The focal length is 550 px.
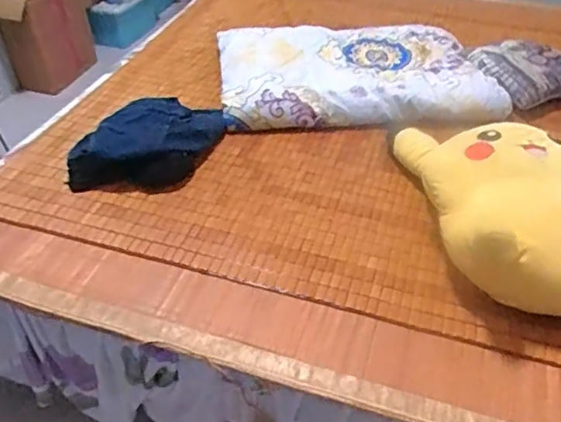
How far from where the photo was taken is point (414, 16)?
5.876ft

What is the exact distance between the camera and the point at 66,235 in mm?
1091

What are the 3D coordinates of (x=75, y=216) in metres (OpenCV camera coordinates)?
(-0.414, 0.011, 1.120)

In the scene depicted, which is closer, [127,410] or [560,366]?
[560,366]

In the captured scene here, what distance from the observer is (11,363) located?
1.148 m

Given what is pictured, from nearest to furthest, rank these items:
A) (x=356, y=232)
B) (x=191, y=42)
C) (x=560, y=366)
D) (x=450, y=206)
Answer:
(x=560, y=366) → (x=450, y=206) → (x=356, y=232) → (x=191, y=42)

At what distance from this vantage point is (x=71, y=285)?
100.8 cm

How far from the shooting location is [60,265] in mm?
1032

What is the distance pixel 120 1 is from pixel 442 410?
7.694ft

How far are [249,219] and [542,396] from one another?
61.5 cm

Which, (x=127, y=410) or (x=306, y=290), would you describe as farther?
(x=127, y=410)

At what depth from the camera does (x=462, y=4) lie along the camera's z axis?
172.5cm

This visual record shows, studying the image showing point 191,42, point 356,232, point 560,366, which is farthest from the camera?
point 191,42

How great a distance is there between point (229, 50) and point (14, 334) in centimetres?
86.6

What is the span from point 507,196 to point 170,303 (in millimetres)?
622

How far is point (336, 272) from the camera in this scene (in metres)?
1.025

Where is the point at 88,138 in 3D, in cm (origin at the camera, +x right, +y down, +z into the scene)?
(-41.1, -15.6, 118.5)

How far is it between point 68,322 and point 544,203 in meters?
0.843

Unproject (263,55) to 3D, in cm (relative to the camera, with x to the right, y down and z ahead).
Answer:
(-4.5, -40.4, 142.1)

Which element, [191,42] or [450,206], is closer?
[450,206]

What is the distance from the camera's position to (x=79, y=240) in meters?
1.082

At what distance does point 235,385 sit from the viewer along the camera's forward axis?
0.884 meters

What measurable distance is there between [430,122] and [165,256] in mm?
741
